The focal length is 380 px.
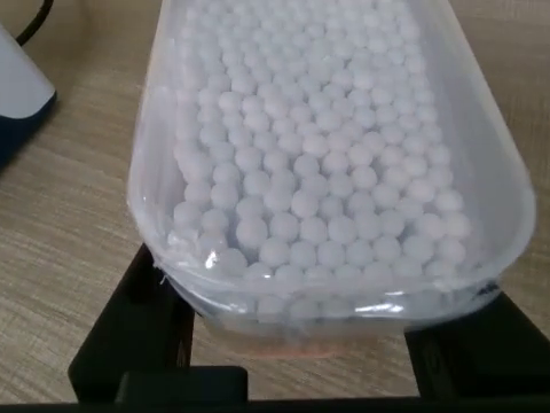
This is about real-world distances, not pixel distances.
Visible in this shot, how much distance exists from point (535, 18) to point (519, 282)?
147 millimetres

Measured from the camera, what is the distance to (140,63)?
0.210 meters

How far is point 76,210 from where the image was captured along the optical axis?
0.545 feet

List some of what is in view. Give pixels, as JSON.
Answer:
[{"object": "tub", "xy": [325, 172]}]

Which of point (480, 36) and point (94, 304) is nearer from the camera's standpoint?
point (94, 304)

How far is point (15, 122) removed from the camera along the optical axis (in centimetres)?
17.8

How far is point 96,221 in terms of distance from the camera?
16.3 centimetres

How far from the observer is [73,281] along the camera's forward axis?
15.0 cm

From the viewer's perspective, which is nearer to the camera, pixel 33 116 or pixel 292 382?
pixel 292 382

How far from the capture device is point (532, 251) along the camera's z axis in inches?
5.55

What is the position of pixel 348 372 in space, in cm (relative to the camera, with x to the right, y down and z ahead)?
(2.5, 5.8, 13.1)

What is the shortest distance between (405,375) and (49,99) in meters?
0.214

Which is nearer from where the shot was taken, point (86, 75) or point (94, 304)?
point (94, 304)

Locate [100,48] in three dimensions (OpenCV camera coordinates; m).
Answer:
(-0.106, -0.096, 0.215)

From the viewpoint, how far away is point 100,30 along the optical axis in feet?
0.734

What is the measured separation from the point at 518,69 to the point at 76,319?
23.1cm

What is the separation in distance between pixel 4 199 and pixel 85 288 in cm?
6.9

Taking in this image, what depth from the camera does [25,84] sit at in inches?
6.96
